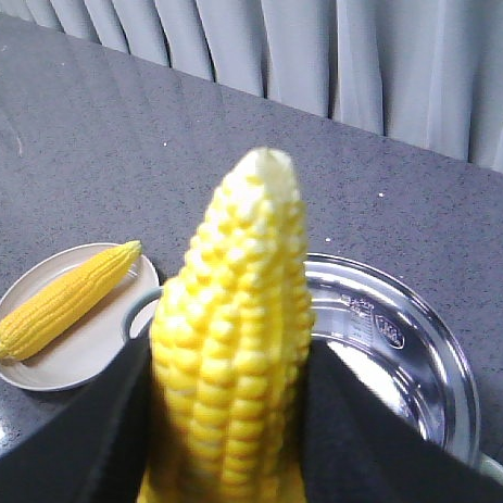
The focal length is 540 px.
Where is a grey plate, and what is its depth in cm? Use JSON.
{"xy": [385, 331], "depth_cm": 41.5}
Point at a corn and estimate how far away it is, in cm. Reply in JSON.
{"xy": [230, 331], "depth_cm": 9.9}
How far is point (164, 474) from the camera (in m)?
0.110
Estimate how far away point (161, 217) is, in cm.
69.8
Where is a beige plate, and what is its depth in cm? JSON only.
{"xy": [75, 357], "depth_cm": 56.7}
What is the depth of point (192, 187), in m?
0.746
